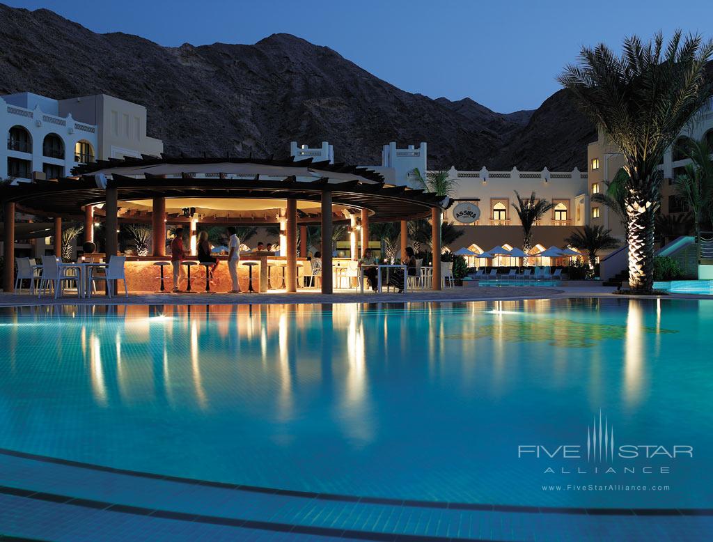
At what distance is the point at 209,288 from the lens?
64.7 feet

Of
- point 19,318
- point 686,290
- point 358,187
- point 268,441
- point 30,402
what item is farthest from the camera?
point 686,290

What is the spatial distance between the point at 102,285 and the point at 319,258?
24.1ft

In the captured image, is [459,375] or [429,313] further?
[429,313]

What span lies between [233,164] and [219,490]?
1615cm

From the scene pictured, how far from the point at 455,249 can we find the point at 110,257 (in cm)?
3573

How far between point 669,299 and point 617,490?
17948 mm

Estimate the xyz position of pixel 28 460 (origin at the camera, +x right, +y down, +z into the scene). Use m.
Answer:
(-1.51, 0.87, 3.12)

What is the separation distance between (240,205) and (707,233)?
67.5 feet

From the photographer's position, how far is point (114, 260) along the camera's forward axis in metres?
16.8

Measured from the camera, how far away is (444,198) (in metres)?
22.6

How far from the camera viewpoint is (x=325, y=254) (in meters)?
18.8

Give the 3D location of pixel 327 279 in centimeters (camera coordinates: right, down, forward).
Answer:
(-82, 23, 1906)

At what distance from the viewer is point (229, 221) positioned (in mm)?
26781

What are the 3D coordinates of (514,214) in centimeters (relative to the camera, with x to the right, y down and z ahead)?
(1223, -433, 5203)

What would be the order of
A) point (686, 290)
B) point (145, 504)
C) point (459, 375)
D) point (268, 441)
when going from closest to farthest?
point (145, 504) → point (268, 441) → point (459, 375) → point (686, 290)

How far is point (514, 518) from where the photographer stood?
2445 millimetres

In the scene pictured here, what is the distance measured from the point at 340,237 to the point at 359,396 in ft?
150

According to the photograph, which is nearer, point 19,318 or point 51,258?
point 19,318

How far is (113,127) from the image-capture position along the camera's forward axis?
5272 cm

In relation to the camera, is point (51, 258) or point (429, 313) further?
point (51, 258)

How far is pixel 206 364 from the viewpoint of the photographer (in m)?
6.09

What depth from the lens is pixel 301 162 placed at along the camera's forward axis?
18844 mm
